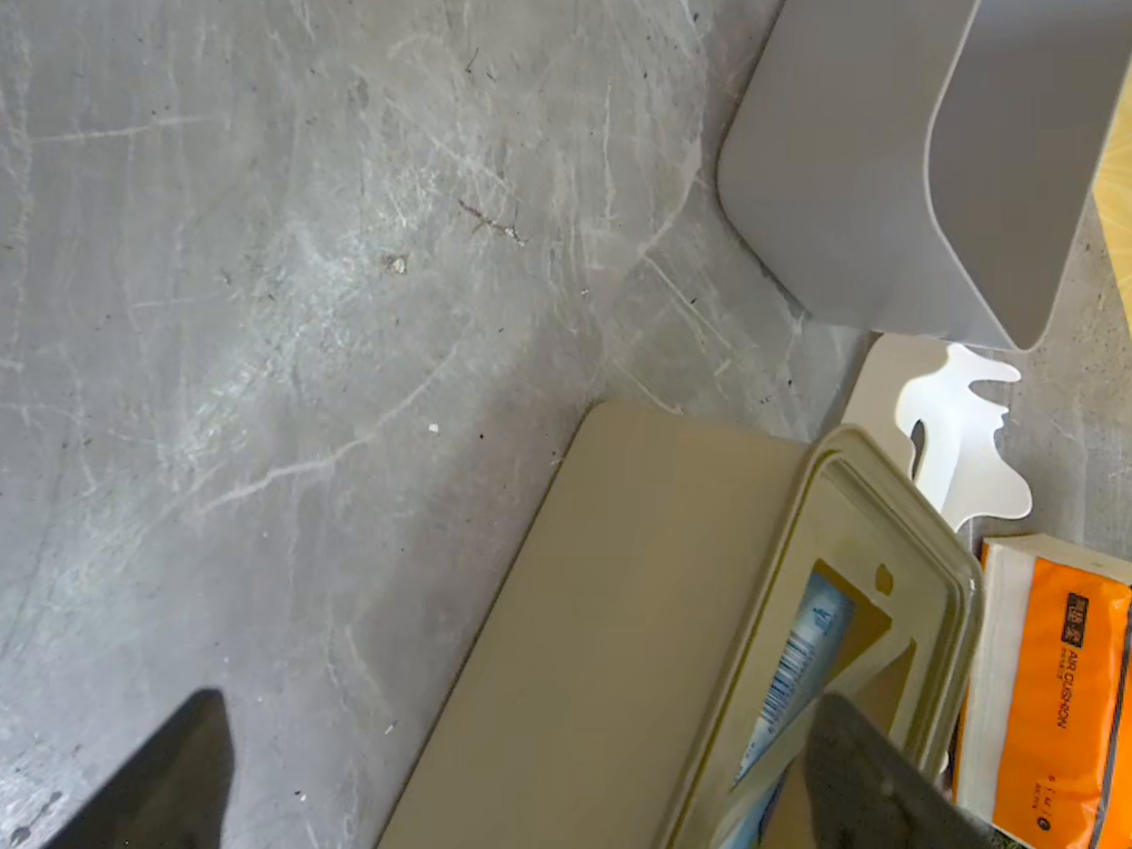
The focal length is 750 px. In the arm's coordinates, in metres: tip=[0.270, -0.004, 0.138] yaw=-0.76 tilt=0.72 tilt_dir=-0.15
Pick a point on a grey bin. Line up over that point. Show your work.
Grey bin: at (876, 69)
Where the gripper would land: (224, 480)
Gap right in the image ≈ 0.200 m
Gap up in the image ≈ 0.116 m
Image right, in the arm's axes = (cos(yaw), sin(yaw)) = (cos(-0.76), sin(-0.76)) = (0.725, -0.689)
Image up, in the arm's axes = (-sin(yaw), cos(yaw)) = (0.689, 0.725)
Move = gap right × image right + gap up × image up = 0.200 × (0.725, -0.689) + 0.116 × (0.689, 0.725) = (0.225, -0.054) m
Goal = tip + move = (0.270, -0.004) + (0.225, -0.054) = (0.495, -0.058) m
Length of the move = √(0.225² + (-0.054)²) = 0.231 m
Lined up already (within 0.02 m)? 0.231 ≥ 0.02, so no
